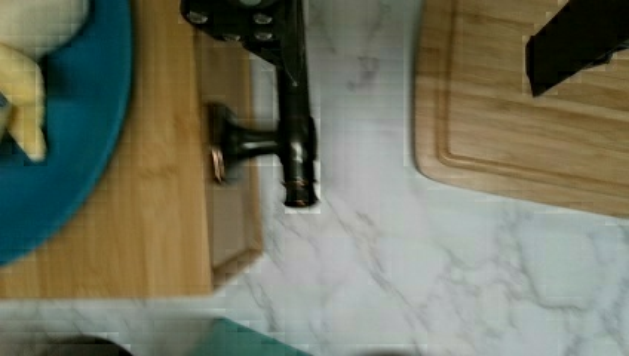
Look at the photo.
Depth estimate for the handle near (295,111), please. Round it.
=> Roughly 11 inches from the viewpoint.
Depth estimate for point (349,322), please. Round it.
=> Roughly 15 inches from the viewpoint.
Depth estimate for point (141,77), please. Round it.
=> Roughly 10 inches from the viewpoint.
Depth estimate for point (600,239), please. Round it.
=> Roughly 14 inches from the viewpoint.
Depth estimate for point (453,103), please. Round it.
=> Roughly 14 inches from the viewpoint.
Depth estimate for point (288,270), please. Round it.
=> Roughly 15 inches from the viewpoint.
